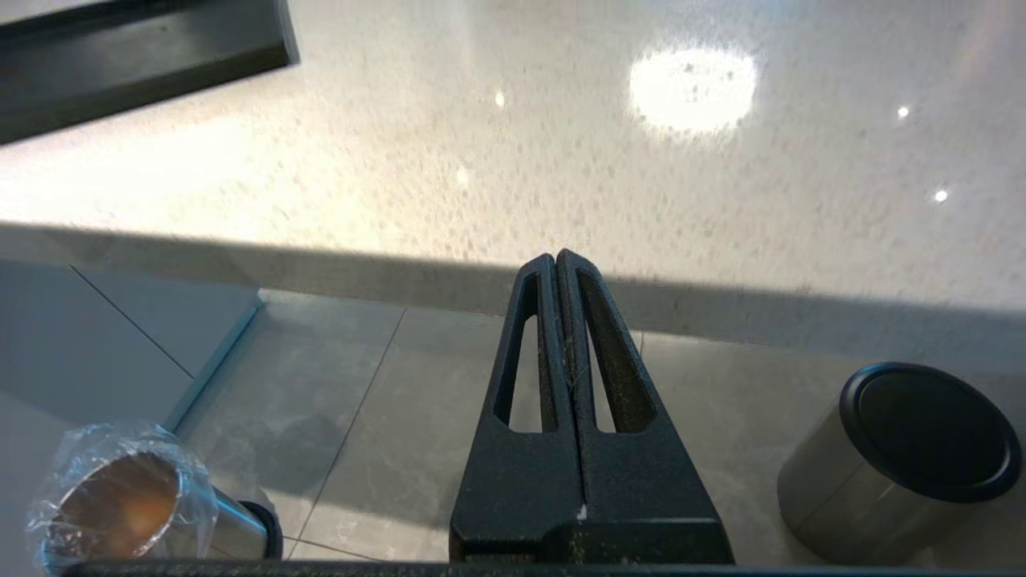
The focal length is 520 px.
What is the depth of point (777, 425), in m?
0.99
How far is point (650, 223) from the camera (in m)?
0.24
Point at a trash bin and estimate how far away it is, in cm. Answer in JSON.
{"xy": [906, 455], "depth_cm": 65.8}
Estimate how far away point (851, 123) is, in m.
0.28
